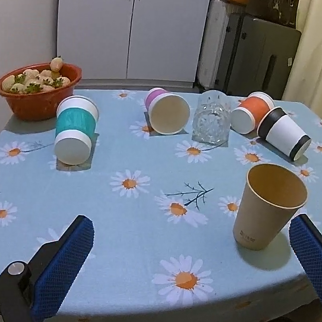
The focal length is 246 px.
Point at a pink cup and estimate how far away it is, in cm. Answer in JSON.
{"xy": [167, 110], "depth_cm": 42.7}
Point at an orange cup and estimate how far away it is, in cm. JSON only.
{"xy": [250, 112], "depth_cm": 47.1}
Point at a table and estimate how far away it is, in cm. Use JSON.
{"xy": [97, 197], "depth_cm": 29.6}
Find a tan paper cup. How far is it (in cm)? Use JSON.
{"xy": [267, 205], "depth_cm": 22.0}
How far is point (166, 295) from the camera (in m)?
0.208
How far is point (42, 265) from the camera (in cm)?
6.8
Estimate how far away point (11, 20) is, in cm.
71.0
